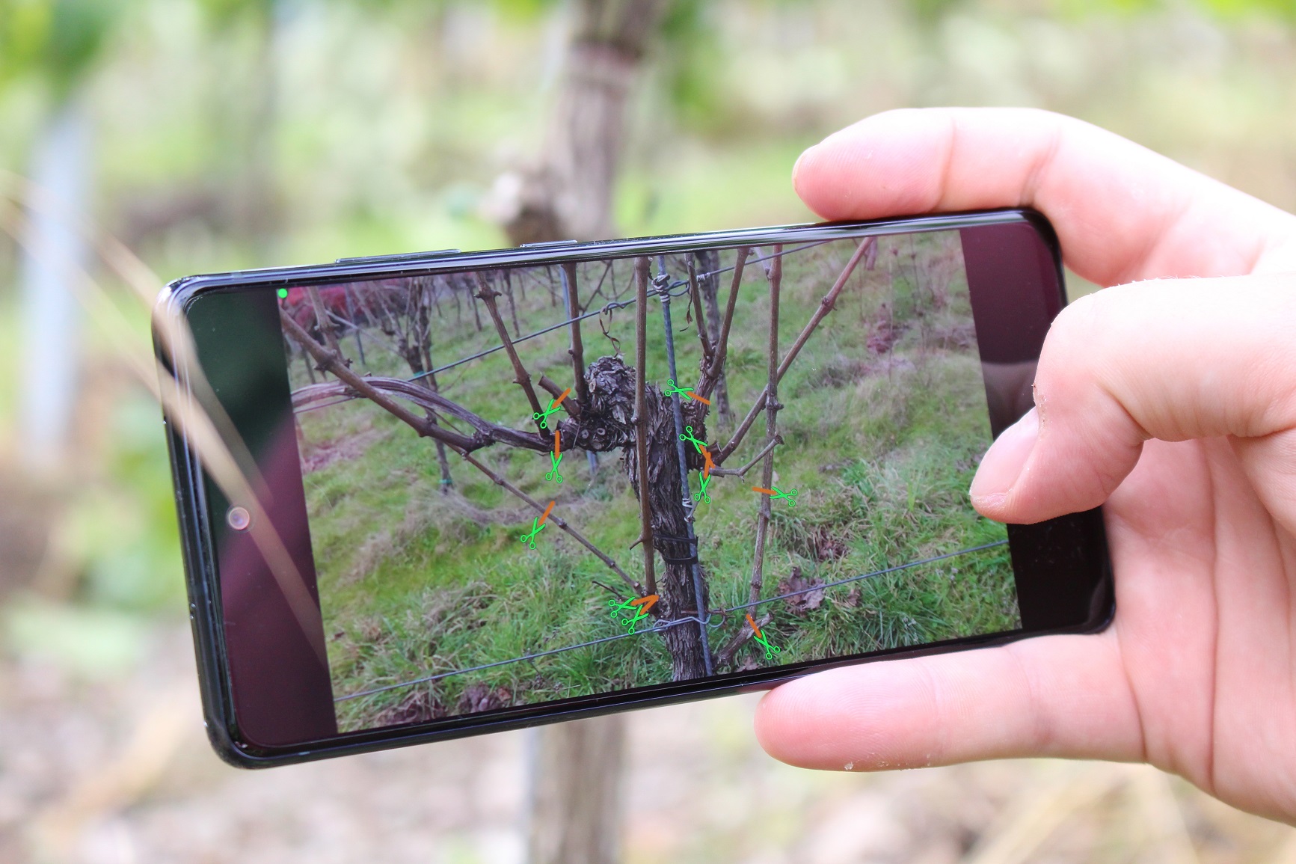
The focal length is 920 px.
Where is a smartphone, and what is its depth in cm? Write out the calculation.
Pixel: (606, 476)
Endpoints: (184, 528), (1027, 405)
Size in the image = √((1027 - 184)² + (528 - 405)²) = 852 px
Actual size ≈ 14.6 cm
Distance from the camera = focal length × actual size / size in the image = 920 × 14.6 / 852 = 15.8 cm
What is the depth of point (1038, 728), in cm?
16.3
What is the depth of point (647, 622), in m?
0.160
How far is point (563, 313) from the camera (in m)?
0.158
